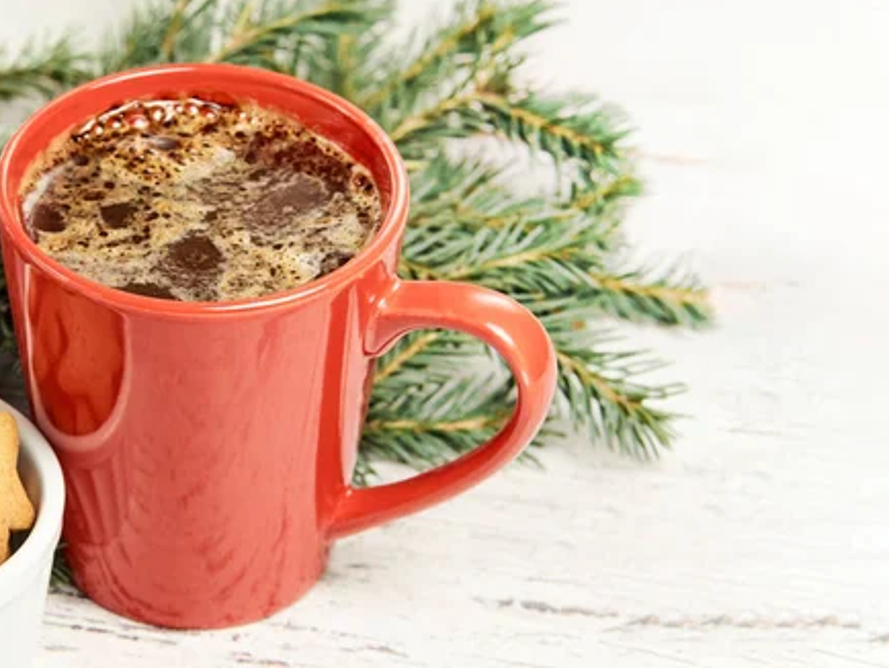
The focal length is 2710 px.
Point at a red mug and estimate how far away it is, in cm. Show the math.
Location: (232, 384)
Edge pixels: (195, 625), (281, 76)
Size in pixels = sqrt((281 - 195)^2 + (625 - 76)^2) = 556 px
Actual size ≈ 12.2 cm
Depth = focal length * actual size / size in pixels = 2710 * 12.2 / 556 = 59.5 cm
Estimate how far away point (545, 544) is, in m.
0.658
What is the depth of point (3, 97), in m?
0.743
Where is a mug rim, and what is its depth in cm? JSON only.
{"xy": [207, 85], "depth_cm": 63.6}
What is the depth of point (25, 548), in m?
0.579
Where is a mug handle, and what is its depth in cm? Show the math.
Location: (506, 345)
Edge pixels: (382, 523), (500, 294)
Size in pixels = sqrt((500 - 382)^2 + (523 - 294)^2) = 258 px
Actual size ≈ 5.6 cm
Depth = focal length * actual size / size in pixels = 2710 * 5.6 / 258 = 58.8 cm
